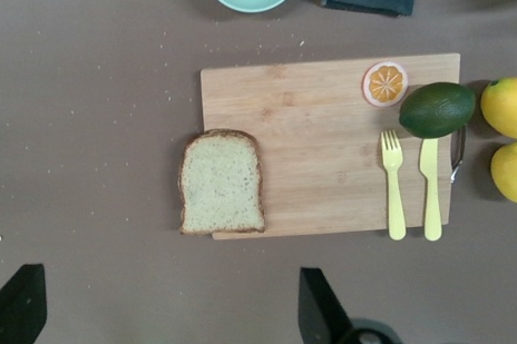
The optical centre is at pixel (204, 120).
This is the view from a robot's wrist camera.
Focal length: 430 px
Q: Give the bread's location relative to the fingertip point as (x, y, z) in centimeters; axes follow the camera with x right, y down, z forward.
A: [3.1, 0.3, 39.5]
